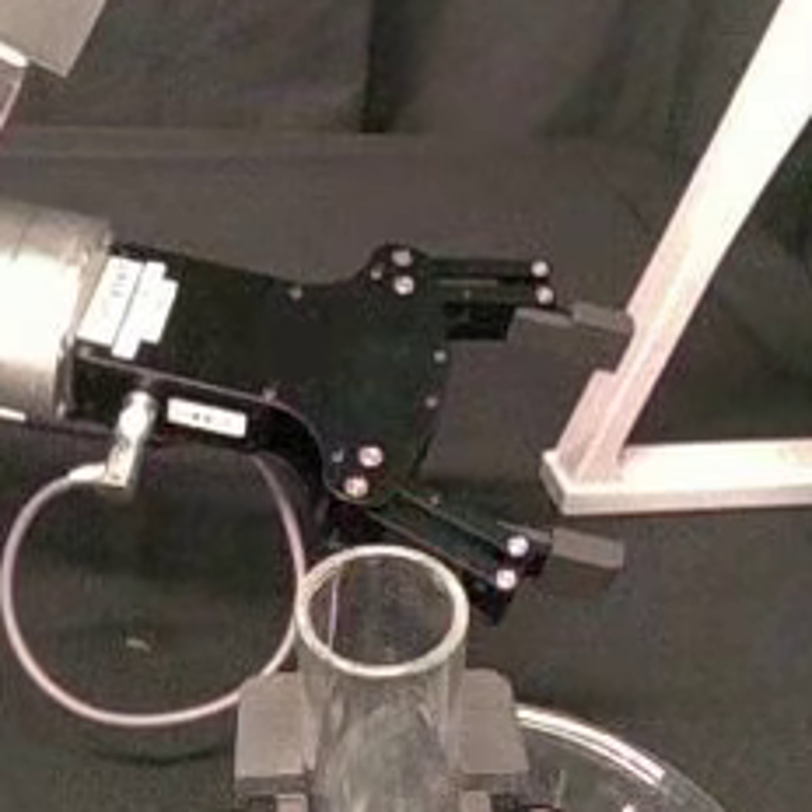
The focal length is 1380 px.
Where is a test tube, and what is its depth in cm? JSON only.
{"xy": [379, 607], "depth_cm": 14.1}
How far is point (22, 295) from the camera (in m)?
0.357
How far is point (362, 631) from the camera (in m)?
0.141
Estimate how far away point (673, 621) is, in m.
0.470
